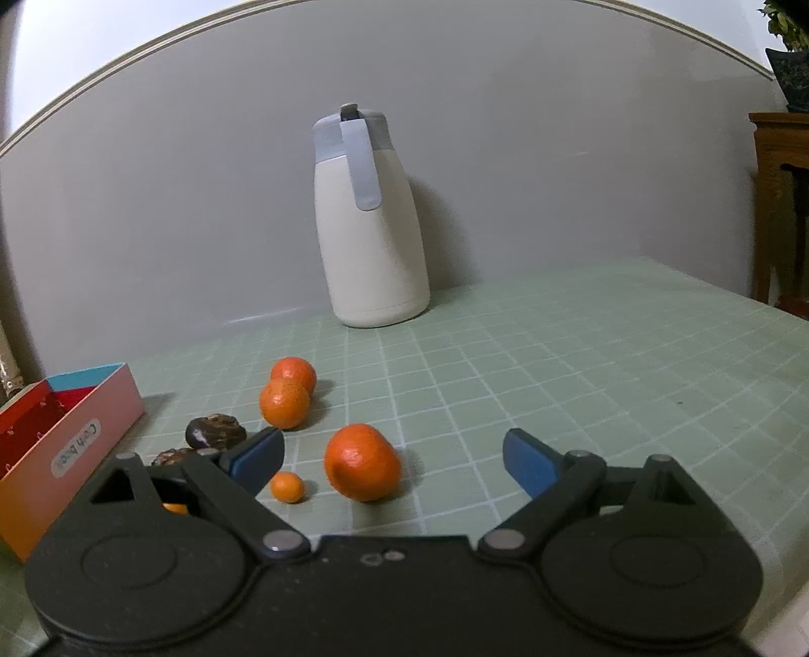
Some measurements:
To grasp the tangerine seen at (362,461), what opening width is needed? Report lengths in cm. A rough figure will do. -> 5 centimeters
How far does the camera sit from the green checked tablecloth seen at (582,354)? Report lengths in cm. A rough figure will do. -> 32 centimeters
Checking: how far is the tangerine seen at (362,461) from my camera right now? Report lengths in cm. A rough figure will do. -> 19 centimeters
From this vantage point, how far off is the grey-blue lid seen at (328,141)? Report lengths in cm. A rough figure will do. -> 40 centimeters
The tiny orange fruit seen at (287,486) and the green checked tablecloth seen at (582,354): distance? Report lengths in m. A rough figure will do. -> 0.27 meters
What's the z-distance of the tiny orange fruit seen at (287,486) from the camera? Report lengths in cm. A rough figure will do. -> 20 centimeters
